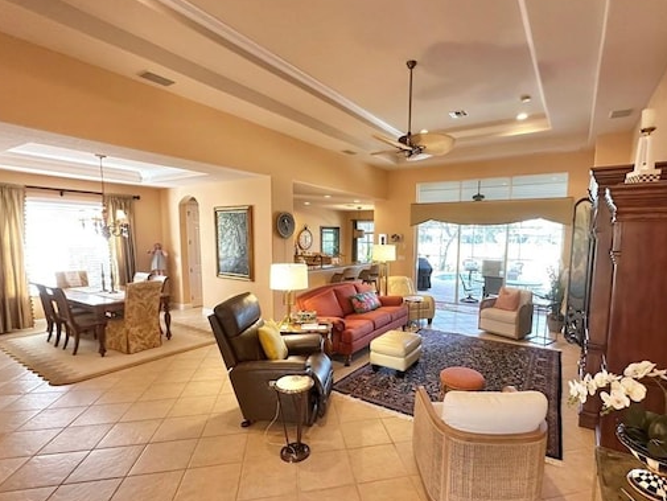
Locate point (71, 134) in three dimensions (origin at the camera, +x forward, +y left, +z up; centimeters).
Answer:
(350, 240, 106)

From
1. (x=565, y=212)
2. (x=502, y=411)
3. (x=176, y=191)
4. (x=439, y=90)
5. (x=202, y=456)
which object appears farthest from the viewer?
(x=176, y=191)

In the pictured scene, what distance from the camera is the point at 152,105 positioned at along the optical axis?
409cm

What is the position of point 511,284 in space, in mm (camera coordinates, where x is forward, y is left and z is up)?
(6864, -3851, -755)

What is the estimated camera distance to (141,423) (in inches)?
123

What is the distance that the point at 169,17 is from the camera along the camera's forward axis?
2.96 m

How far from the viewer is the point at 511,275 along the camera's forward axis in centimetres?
688

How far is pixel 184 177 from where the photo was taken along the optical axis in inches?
255

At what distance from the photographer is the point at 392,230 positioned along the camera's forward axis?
824 cm

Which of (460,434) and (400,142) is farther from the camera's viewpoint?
(400,142)

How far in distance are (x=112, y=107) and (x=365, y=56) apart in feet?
8.50

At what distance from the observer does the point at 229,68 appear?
12.5 ft

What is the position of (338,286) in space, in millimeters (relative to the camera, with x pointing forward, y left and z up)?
(5429, -119, -600)

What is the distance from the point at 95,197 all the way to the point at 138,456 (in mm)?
6219

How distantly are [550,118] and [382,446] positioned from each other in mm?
4800

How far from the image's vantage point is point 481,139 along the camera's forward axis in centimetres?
589

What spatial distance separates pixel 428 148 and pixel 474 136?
290 centimetres

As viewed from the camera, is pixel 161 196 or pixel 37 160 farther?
pixel 161 196

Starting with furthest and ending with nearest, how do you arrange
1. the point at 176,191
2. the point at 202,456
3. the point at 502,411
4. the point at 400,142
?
the point at 176,191 → the point at 400,142 → the point at 202,456 → the point at 502,411

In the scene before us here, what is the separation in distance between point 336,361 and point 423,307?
2.37 meters

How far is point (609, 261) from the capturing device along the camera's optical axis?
2743mm

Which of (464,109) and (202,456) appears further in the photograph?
(464,109)

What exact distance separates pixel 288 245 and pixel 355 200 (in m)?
3.29
